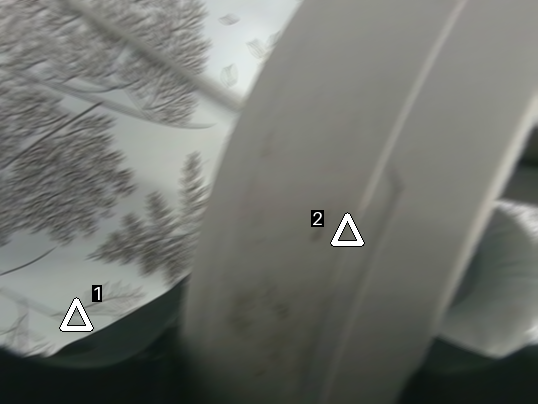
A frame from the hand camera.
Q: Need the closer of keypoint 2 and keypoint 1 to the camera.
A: keypoint 2
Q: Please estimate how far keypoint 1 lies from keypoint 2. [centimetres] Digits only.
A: 14.2
